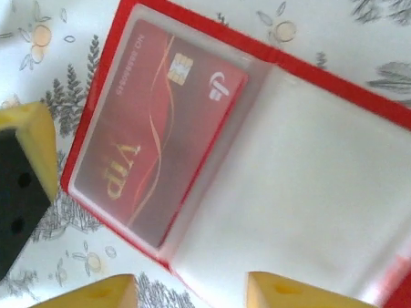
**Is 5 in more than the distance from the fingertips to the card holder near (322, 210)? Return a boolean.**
True

